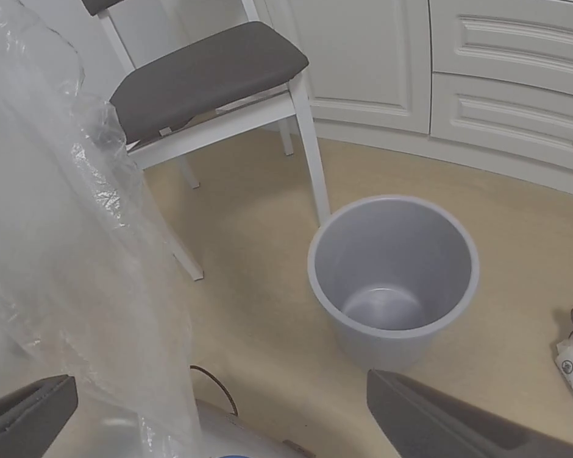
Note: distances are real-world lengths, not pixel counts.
From point [224, 84] to point [482, 253] it is 0.618 metres.
The depth of point [408, 409] is 0.076 metres.
From the viewpoint of this photo, point [431, 375] is 0.529 metres away.
The camera is separated from point [503, 256] by 0.637 metres.
